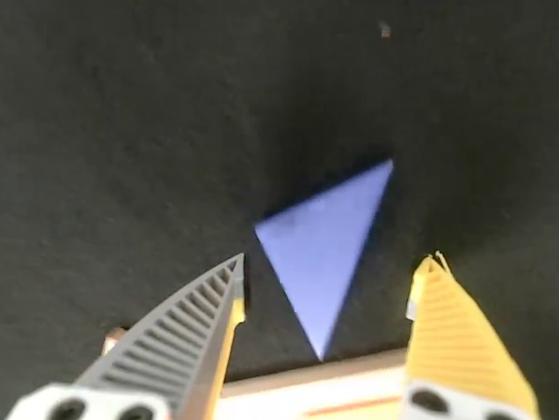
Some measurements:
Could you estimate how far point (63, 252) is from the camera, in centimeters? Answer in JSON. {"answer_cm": 15.2}
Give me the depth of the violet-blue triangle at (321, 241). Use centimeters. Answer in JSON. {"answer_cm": 13.2}
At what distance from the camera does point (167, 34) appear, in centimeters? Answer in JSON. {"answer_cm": 11.8}
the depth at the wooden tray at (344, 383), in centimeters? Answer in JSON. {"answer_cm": 14.3}
